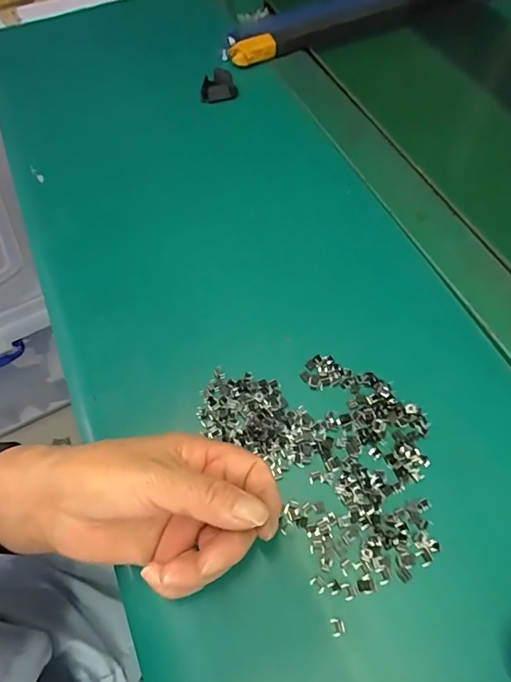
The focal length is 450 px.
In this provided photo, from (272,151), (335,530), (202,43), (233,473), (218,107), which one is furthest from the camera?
(202,43)

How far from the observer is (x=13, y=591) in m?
0.361

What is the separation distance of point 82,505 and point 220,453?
7.5cm

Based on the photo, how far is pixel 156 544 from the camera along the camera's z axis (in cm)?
25.0

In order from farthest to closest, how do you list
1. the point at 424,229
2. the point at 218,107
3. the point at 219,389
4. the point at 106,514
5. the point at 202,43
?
the point at 202,43, the point at 218,107, the point at 424,229, the point at 219,389, the point at 106,514

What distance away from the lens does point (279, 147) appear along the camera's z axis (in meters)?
0.562

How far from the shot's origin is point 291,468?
0.975ft

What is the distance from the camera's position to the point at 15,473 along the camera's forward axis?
236mm

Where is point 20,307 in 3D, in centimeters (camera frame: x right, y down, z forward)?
(-41.0, -5.9, 78.8)

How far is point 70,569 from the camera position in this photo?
426 millimetres

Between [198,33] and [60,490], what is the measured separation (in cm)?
75.0

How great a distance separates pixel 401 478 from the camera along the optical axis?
0.954 feet

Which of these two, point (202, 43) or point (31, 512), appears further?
point (202, 43)

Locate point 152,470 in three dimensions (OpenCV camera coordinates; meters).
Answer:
(-0.051, 0.065, 0.224)

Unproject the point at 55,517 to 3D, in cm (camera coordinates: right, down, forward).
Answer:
(-10.2, 9.0, 22.9)

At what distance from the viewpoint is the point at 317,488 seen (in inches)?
11.49

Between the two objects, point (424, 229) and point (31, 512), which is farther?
point (424, 229)

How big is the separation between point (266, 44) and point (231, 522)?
0.513 m

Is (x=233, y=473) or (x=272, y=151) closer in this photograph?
(x=233, y=473)

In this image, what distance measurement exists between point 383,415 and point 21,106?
788 mm

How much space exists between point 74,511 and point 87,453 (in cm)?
2.8

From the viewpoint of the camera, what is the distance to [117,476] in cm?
22.2

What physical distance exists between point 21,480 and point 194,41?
2.414ft
